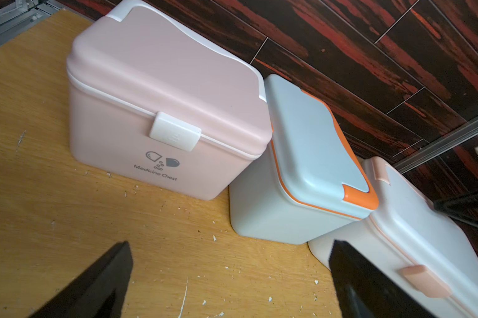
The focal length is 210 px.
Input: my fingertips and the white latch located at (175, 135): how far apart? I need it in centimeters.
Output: around 13.6 centimetres
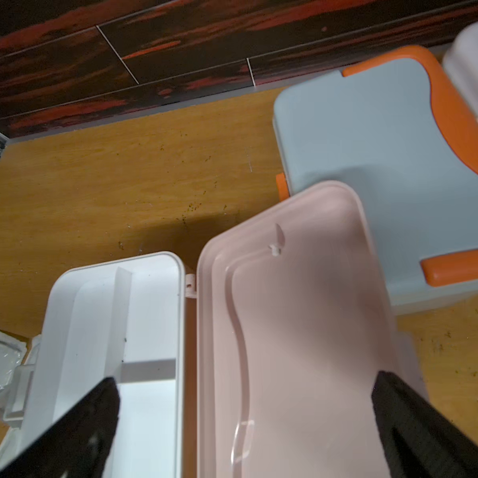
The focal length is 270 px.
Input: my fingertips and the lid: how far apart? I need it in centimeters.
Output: around 10.8 centimetres
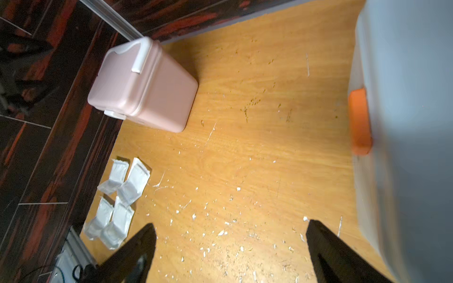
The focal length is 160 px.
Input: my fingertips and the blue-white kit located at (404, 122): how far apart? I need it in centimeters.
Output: around 12.4 centimetres
